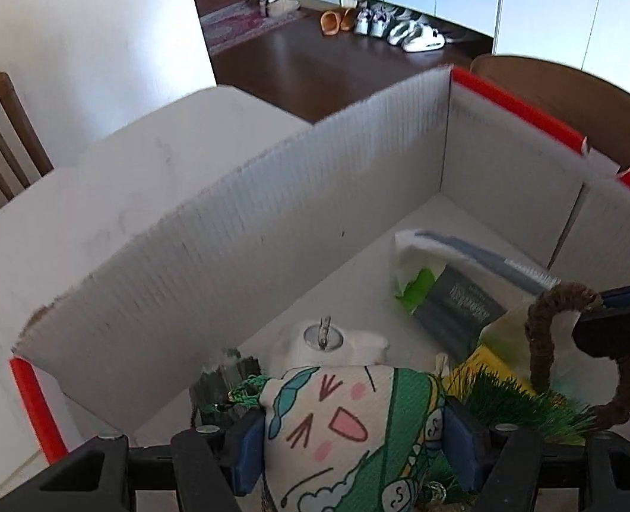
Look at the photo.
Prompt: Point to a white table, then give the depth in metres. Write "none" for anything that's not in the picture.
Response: (x=65, y=226), 0.362 metres

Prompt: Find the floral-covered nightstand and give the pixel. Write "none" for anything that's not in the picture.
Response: none

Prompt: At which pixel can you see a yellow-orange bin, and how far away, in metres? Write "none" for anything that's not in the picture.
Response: none

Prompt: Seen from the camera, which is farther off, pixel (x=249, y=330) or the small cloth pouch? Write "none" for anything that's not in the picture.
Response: pixel (x=249, y=330)

